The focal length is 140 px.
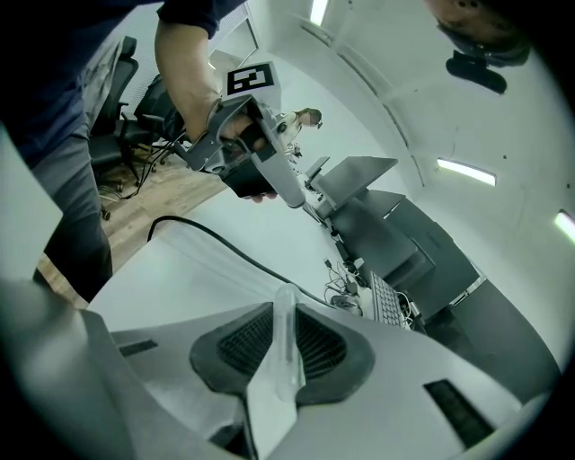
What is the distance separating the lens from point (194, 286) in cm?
12.3

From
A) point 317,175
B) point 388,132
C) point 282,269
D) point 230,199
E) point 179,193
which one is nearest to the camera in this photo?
point 282,269

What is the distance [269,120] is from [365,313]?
0.492 meters

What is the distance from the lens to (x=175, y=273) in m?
0.117

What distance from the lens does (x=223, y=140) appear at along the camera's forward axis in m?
0.145

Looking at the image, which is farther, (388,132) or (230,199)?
(388,132)

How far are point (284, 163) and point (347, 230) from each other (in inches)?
27.82

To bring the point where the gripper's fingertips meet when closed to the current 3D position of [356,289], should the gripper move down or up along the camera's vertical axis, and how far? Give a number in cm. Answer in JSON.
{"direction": "down", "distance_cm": 10.3}

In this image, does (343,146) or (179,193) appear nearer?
(179,193)

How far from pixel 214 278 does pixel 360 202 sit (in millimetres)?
872

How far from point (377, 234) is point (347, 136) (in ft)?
9.199

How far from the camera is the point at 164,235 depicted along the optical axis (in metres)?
0.133

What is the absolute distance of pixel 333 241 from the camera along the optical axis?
0.670m

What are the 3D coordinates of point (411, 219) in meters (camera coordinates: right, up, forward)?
(0.626, 0.067, 0.538)

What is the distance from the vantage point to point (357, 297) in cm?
36.7

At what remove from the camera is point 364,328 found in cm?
5.7

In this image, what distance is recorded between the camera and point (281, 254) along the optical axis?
0.284 m

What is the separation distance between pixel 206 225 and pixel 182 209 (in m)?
1.201

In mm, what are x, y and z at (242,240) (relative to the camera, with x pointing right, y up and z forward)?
(-79, -13, 232)

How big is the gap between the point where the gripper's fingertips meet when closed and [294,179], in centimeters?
12.6

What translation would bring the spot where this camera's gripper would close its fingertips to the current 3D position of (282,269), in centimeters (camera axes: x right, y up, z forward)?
(-0.2, -1.6, 14.6)

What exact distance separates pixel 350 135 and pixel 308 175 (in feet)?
6.220

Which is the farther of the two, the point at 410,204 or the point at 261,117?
the point at 410,204

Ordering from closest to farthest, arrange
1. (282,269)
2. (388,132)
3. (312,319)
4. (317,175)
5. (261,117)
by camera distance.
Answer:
(312,319) → (261,117) → (282,269) → (317,175) → (388,132)

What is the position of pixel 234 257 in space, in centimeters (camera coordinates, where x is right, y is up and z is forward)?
(-7.7, -3.5, 18.8)

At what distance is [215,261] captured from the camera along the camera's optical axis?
0.529ft

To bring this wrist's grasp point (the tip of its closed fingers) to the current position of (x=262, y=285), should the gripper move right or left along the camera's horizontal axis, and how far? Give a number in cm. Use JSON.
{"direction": "left", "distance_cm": 2.8}
